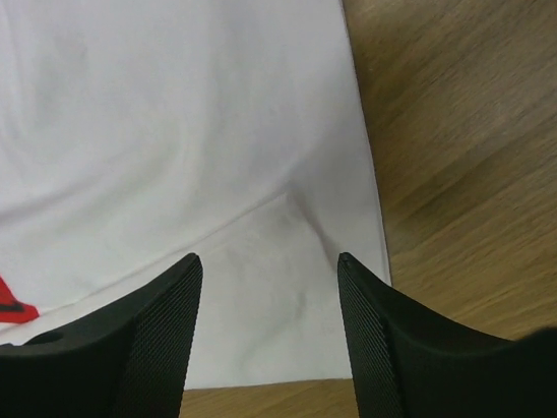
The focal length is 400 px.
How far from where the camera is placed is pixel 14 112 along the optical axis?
0.200m

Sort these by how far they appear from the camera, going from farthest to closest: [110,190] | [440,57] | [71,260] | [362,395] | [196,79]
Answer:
1. [71,260]
2. [110,190]
3. [196,79]
4. [440,57]
5. [362,395]

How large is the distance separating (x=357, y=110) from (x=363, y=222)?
0.048 metres

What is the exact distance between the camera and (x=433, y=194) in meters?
0.160

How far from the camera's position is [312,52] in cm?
15.2

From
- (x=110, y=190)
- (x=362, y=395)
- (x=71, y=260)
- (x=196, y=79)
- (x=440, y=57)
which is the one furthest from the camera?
(x=71, y=260)

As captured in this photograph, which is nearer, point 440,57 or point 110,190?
point 440,57

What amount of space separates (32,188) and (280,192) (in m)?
0.141

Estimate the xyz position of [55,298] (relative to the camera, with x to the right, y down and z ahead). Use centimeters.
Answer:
(-13.9, 5.6, 24.8)

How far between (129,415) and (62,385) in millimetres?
29

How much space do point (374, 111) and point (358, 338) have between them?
0.087 metres

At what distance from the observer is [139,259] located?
216mm

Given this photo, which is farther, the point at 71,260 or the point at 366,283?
the point at 71,260

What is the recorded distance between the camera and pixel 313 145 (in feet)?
0.544

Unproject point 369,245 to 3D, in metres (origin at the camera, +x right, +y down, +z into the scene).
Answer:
(0.040, 0.016, 0.176)

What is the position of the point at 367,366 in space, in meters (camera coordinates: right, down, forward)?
(0.022, 0.039, 0.099)

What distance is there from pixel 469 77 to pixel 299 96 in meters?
0.063

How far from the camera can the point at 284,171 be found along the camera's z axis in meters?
0.174

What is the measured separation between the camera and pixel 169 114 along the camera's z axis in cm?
17.8

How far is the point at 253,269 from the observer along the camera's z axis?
198 millimetres

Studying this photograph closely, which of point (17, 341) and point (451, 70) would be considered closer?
point (451, 70)

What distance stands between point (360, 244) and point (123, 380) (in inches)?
4.76

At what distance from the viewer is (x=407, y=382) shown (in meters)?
0.066
